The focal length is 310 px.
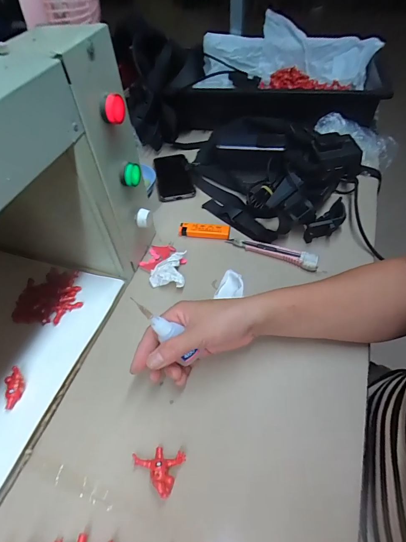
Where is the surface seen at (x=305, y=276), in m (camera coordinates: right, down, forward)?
(0.146, 0.007, 0.454)

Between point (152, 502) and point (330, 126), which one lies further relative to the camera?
point (330, 126)

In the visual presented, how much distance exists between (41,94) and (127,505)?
36.2cm

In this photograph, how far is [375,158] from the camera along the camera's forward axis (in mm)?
610

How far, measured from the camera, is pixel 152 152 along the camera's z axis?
0.661 m

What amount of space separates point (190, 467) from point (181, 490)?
0.020 metres

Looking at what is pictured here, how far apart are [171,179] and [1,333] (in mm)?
379

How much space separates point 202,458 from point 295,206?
0.358 metres

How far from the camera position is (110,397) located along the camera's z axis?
353mm

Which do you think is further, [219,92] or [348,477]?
[219,92]

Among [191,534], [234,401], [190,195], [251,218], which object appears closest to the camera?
[191,534]

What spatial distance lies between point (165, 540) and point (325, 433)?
178 mm

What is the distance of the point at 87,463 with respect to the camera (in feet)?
1.015

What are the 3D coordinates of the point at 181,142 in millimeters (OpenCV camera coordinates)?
(-47, -282, 679)

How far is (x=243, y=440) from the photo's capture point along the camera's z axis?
0.326 m

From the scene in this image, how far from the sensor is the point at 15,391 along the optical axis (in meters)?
0.334

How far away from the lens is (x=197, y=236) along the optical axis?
1.639ft

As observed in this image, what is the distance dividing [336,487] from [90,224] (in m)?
0.377

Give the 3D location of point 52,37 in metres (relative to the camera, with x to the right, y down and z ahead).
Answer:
(-0.141, -0.218, 0.286)

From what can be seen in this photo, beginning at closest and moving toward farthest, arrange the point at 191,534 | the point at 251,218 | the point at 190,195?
the point at 191,534 → the point at 251,218 → the point at 190,195

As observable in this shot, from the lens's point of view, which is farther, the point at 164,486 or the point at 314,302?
the point at 314,302

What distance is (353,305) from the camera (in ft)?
1.152

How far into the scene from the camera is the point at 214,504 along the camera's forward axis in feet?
0.957
